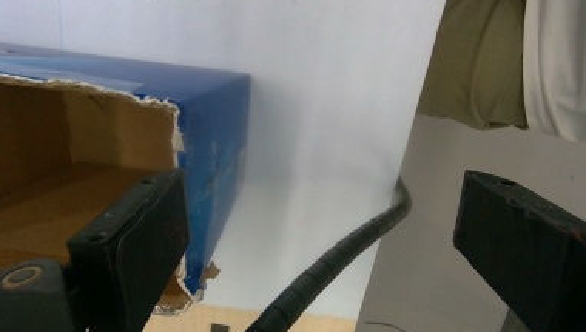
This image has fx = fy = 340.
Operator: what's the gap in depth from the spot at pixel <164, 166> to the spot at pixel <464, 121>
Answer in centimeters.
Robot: 10.5 cm
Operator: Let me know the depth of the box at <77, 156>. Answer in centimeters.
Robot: 29.4 cm
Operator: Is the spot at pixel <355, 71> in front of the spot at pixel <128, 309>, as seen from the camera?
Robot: no
